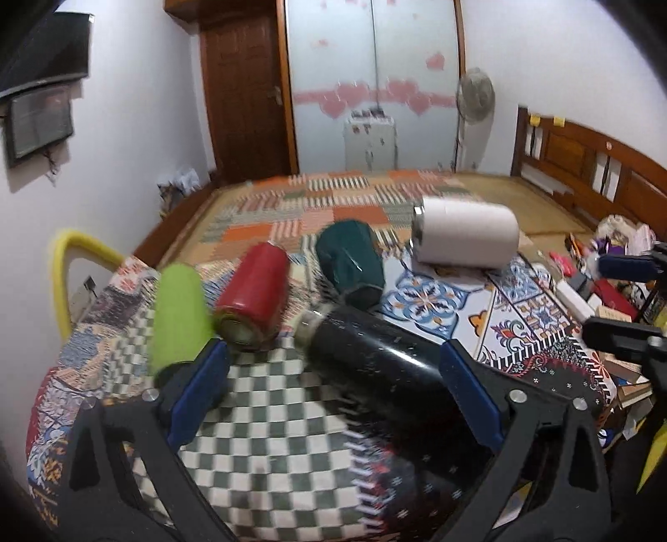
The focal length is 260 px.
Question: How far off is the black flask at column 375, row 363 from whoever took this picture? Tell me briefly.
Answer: Looks like 0.149 m.

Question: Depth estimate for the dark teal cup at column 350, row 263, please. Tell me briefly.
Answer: Depth: 0.240 m.

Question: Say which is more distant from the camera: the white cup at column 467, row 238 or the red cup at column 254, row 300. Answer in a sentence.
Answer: That's the white cup.

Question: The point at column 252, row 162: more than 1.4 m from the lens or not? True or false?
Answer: true

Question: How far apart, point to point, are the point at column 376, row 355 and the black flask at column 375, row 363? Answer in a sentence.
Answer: It's about 0.005 m.

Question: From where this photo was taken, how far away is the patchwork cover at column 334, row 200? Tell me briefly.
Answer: Looks like 0.998 m.

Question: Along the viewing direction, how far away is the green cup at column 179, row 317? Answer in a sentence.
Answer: The depth is 0.188 m.

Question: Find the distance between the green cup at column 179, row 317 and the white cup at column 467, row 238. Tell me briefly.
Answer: Roughly 0.306 m in a straight line.

